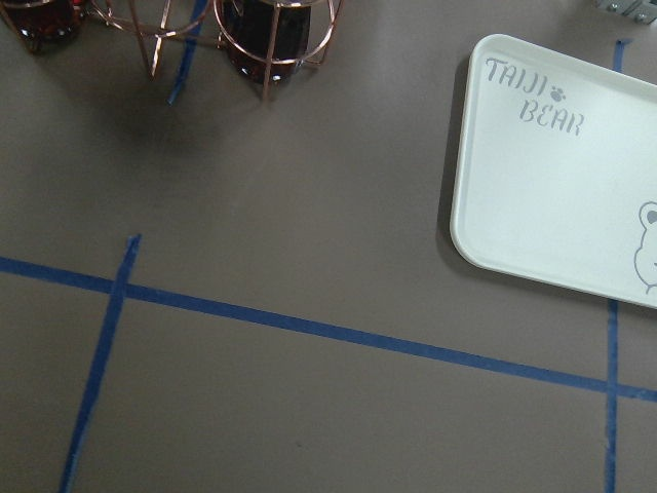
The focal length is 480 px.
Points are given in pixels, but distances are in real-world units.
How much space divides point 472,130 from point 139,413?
0.350m

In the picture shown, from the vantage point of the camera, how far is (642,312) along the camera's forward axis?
1.378 ft

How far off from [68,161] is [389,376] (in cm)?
29.0

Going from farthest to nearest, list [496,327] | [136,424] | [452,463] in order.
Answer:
[496,327] → [452,463] → [136,424]

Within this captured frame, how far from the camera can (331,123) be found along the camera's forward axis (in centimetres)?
40.1

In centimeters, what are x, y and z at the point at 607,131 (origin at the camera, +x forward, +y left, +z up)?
(45.3, -26.5, 11.2)

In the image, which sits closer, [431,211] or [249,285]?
[249,285]

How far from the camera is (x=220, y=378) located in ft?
1.123

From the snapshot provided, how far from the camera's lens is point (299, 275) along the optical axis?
369 mm

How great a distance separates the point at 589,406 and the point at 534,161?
0.214 m

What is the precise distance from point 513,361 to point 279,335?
0.628 feet

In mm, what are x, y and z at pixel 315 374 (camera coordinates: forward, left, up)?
(356, 10, -93)

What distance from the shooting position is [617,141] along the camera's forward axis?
0.453 metres

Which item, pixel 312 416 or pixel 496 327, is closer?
pixel 312 416

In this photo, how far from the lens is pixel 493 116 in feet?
1.417

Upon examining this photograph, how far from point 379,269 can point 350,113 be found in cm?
13.6

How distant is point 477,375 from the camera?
380 millimetres

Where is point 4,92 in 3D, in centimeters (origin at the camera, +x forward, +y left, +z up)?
(35.3, 24.2, 11.6)

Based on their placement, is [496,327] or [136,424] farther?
[496,327]

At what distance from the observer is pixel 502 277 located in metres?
0.402

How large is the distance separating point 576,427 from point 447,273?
6.39 inches

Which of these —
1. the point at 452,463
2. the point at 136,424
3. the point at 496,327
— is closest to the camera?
the point at 136,424

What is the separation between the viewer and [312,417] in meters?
0.349
